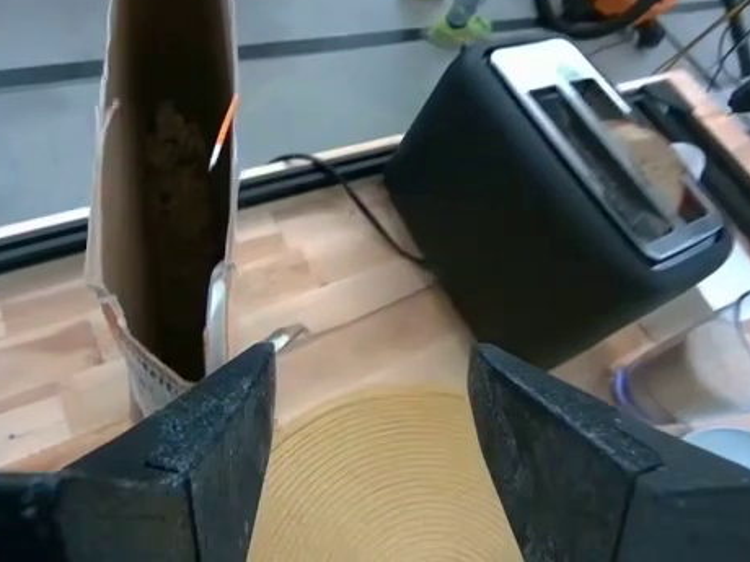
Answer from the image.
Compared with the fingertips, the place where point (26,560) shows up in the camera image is lower.
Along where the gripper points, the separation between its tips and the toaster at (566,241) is 25 centimeters.
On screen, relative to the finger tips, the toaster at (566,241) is higher.
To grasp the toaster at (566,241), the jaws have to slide right.
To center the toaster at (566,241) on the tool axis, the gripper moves 15 centimeters to the right and 5 centimeters down.
